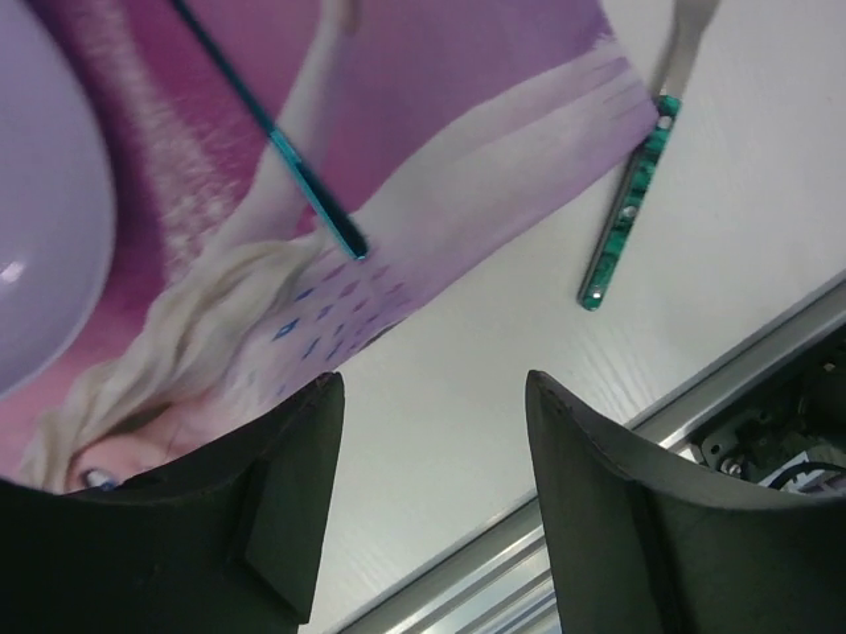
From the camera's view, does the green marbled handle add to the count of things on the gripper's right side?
yes
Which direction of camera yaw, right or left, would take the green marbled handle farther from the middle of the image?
left
